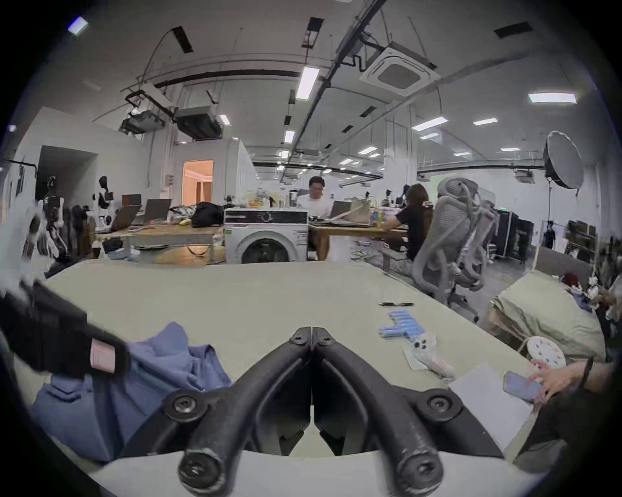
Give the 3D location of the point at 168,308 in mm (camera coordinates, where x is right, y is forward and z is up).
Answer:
(-442, 440, -186)

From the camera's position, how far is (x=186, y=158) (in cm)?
470.4

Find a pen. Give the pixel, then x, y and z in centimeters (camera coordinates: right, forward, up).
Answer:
(396,304), at (29.2, 56.6, -19.1)

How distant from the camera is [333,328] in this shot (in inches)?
17.72

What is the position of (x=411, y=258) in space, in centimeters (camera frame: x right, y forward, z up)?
(70.5, 117.1, -6.5)

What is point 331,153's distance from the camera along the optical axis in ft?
27.928

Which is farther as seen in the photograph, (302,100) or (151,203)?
(302,100)

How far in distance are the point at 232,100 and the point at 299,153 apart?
12.827 ft

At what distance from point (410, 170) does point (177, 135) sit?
8168mm

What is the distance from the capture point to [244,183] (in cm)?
655.6

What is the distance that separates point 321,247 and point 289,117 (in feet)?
26.237

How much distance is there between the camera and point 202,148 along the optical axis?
478.4cm

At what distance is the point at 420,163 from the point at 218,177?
8923mm

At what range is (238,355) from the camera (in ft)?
1.088

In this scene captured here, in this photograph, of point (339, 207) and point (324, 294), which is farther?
point (339, 207)

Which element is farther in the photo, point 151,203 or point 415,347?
point 151,203

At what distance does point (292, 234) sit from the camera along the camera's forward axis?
1.259 meters

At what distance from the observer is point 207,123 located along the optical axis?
378.6 centimetres
